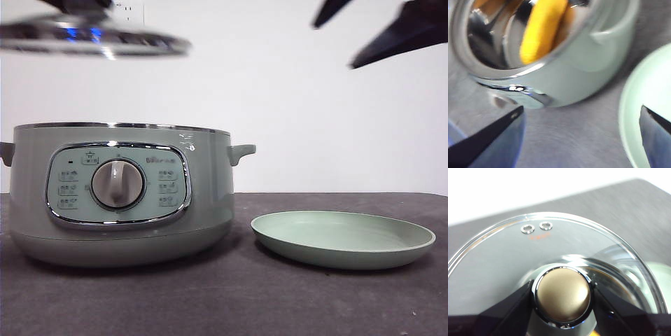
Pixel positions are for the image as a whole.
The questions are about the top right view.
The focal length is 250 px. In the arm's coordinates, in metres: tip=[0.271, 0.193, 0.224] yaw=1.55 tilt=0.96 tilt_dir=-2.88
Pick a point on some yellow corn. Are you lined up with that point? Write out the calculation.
Yellow corn: at (543, 23)
Spot straight below the gripper: (640, 164)
Error right in the picture ~ -0.105 m
Error up in the picture ~ 0.183 m
Picture right, in the arm's axes = (cos(yaw), sin(yaw)) = (cos(1.55), sin(1.55)) = (0.021, 1.000)
Picture up, in the arm's axes = (-sin(yaw), cos(yaw)) = (-1.000, 0.021)
Move = error right * picture right + error up * picture up = -0.105 * (0.021, 1.000) + 0.183 * (-1.000, 0.021) = (-0.185, -0.101) m
Goal = tip + move = (0.271, 0.193) + (-0.185, -0.101) = (0.086, 0.092) m
Length of the move = sqrt((-0.185)**2 + (-0.101)**2) = 0.211 m
Lined up (within 0.02 m)? 0.211 >= 0.02, so no
